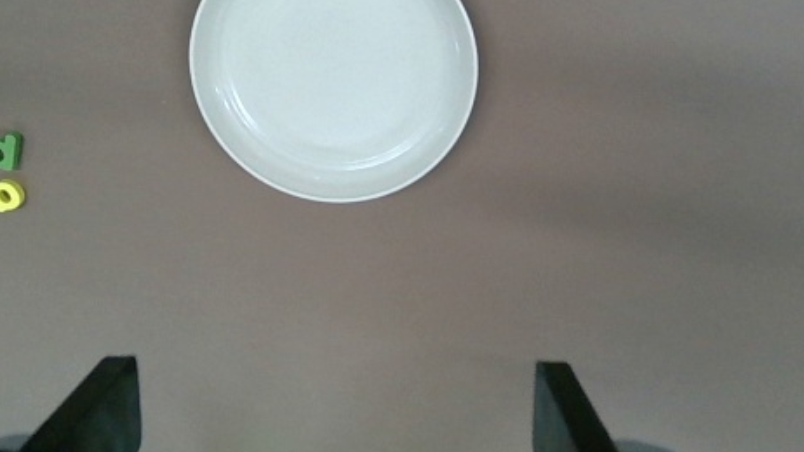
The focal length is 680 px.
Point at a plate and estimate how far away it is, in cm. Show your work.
Pixel: (335, 68)
Endpoints: (190, 61), (475, 61)
Size in the image = 475 - 190 = 285 px
Actual size ≈ 19.8 cm
Distance from the camera = focal length × actual size / size in the image = 680 × 19.8 / 285 = 47.2 cm
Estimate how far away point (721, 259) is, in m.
0.522
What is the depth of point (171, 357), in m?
0.592
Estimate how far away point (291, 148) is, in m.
0.505
